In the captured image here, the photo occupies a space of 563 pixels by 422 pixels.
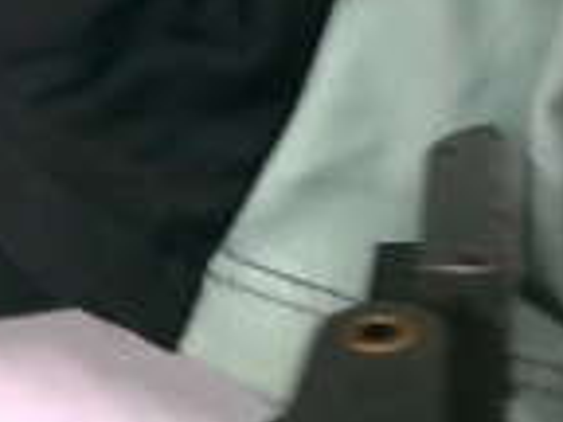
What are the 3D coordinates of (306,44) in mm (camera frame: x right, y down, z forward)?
(4, -25, 129)

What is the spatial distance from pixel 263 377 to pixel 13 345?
0.06 metres

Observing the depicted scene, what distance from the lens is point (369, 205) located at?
0.11 meters

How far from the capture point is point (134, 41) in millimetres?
134

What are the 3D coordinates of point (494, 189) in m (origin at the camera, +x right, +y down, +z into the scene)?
(0.022, -0.002, 0.085)

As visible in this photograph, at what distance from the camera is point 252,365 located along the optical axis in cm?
10.5

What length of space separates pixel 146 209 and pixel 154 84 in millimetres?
23

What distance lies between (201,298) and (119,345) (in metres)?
0.04

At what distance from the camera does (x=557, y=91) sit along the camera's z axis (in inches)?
3.63

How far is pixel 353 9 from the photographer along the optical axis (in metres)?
0.12

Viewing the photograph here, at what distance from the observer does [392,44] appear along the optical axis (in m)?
0.12

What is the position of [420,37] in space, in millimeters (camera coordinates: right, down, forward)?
(19, -24, 115)

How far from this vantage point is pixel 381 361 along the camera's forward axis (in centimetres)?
6.7

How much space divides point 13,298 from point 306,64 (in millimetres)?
58

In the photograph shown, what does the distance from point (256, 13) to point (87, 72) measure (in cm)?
2.6

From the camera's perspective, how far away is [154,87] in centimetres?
12.8

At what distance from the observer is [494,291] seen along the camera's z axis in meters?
0.07
